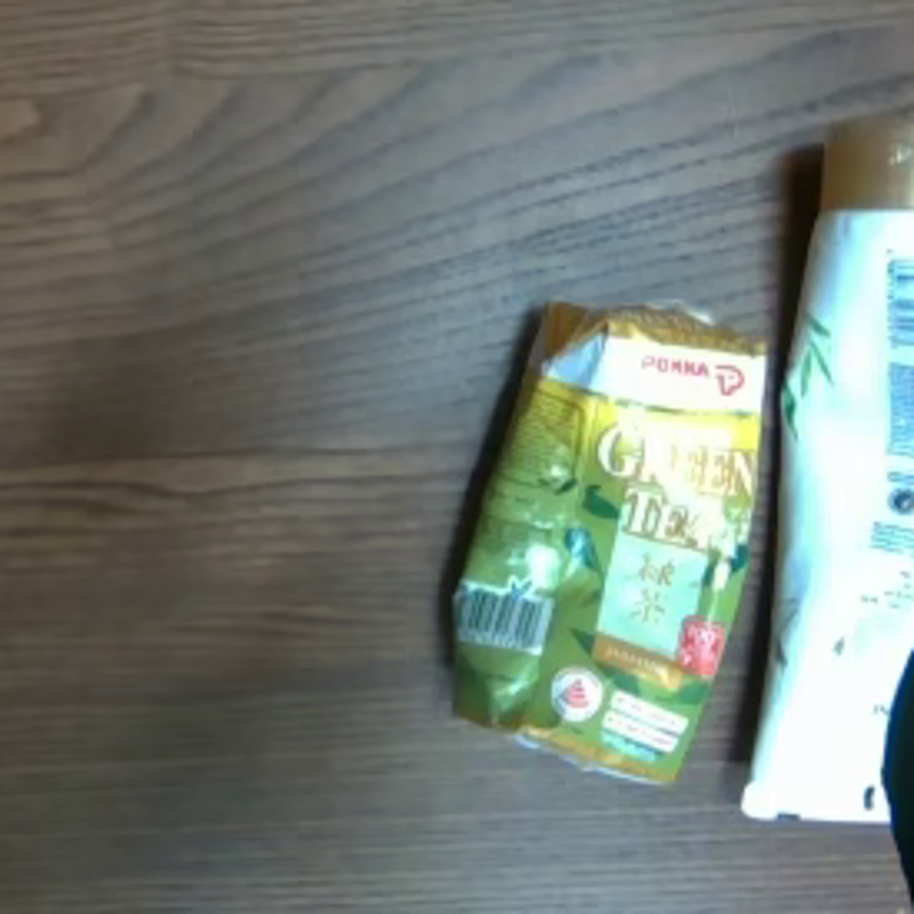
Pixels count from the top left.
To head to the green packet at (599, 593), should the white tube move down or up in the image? Down
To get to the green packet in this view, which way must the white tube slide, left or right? Left
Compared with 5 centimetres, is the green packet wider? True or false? True
